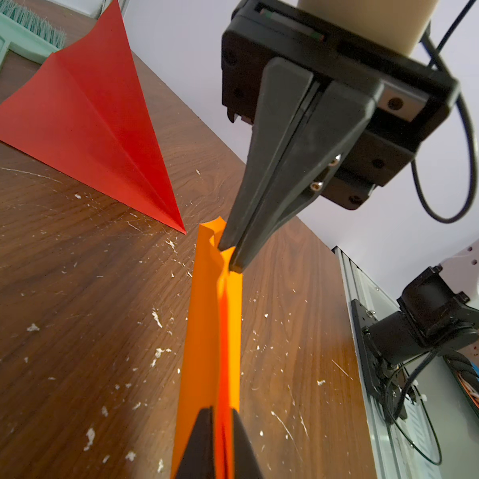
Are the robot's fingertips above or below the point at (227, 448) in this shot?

above

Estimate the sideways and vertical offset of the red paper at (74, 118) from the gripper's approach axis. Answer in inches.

left: 5.9 in; up: 3.3 in

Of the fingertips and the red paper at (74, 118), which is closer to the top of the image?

the red paper at (74, 118)

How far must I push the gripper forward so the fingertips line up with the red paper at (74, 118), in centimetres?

25.5 cm

